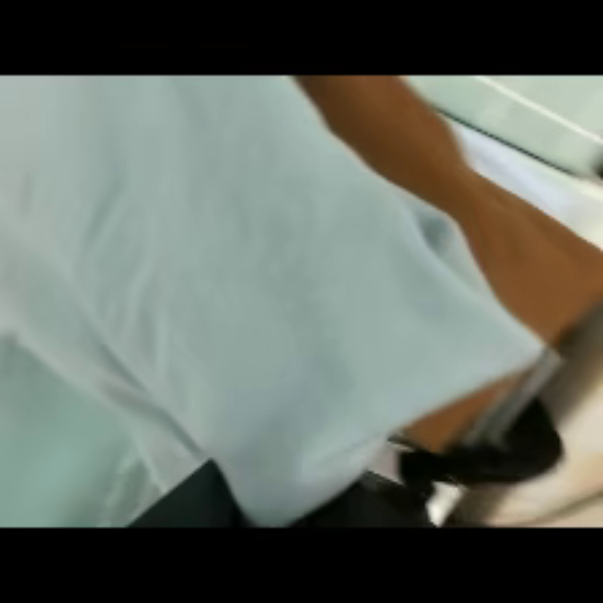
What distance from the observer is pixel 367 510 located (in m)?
0.139

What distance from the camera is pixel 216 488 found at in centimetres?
15.0
